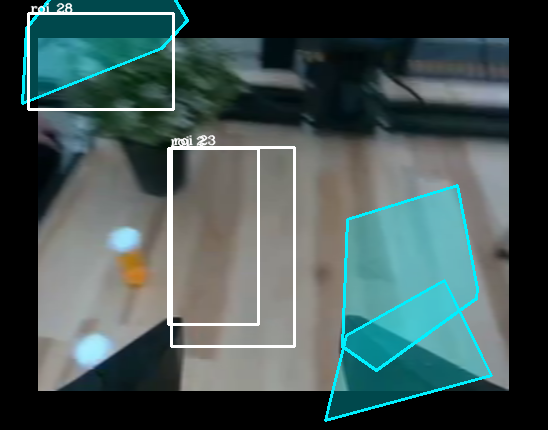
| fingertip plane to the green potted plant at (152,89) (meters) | 0.325 |
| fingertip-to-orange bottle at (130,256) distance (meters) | 0.306 |
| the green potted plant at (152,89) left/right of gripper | left |
